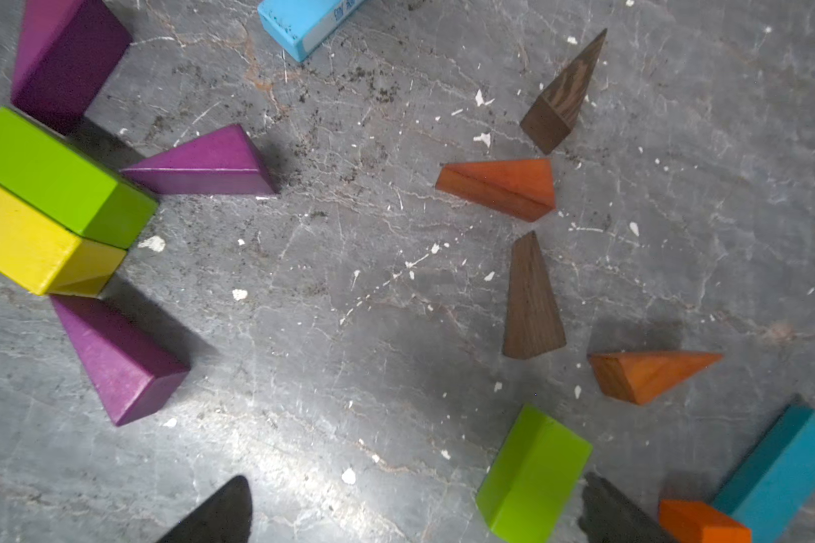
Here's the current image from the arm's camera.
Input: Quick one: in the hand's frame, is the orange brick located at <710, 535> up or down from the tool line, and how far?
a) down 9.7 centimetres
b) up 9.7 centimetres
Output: a) down 9.7 centimetres
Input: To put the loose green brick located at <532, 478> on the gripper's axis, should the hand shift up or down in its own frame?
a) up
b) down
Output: b) down
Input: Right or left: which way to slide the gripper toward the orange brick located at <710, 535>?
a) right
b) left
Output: a) right
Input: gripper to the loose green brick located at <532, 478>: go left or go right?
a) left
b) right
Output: b) right
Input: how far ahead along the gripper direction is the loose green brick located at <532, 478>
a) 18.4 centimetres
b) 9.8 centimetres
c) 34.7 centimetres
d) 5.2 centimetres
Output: d) 5.2 centimetres
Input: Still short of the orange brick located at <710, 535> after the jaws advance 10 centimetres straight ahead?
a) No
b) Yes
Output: a) No
